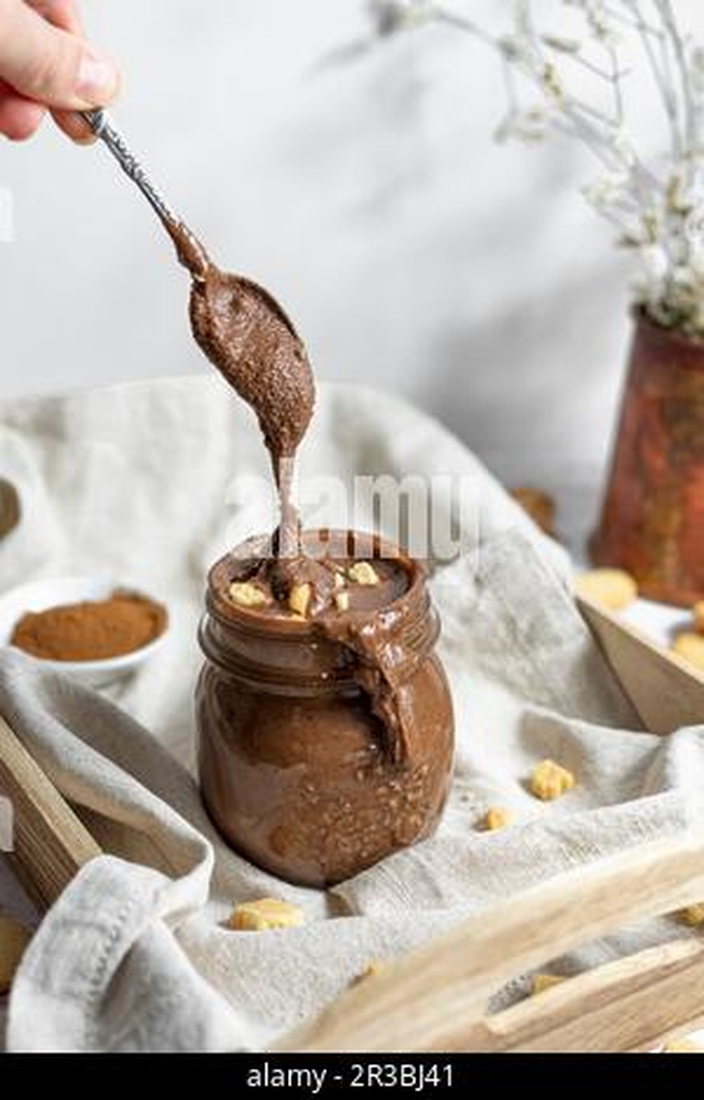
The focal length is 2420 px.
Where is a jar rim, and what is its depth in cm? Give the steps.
Pixel: (306, 625)
Edges: (207, 603), (418, 559)
Size in the image = sqrt((418 - 207)^2 + (603 - 559)^2) = 216 px
Real size: about 6.1 cm
Distance from the camera = focal length * real size / size in the image = 2420 * 6.1 / 216 = 68.3 cm
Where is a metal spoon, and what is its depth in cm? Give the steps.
Pixel: (151, 193)
Edges: (92, 111), (205, 273)
Size in the image = sqrt((205 - 92)^2 + (273 - 111)^2) = 198 px
Real size: about 5.5 cm
Distance from the camera = focal length * real size / size in the image = 2420 * 5.5 / 198 = 67.2 cm
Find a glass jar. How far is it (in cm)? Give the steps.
Pixel: (320, 735)
Edges: (315, 533), (339, 880)
Size in the image = sqrt((339 - 315)^2 + (880 - 533)^2) = 348 px
Real size: about 9.9 cm
Distance from the camera = focal length * real size / size in the image = 2420 * 9.9 / 348 = 68.8 cm
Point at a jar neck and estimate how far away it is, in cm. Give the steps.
Pixel: (320, 641)
Edges: (200, 643), (437, 636)
Size in the image = sqrt((437 - 200)^2 + (643 - 636)^2) = 237 px
Real size: about 6.6 cm
Distance from the camera = focal length * real size / size in the image = 2420 * 6.6 / 237 = 67.4 cm
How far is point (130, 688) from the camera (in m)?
0.822
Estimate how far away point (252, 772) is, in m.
0.692
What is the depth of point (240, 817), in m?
0.703
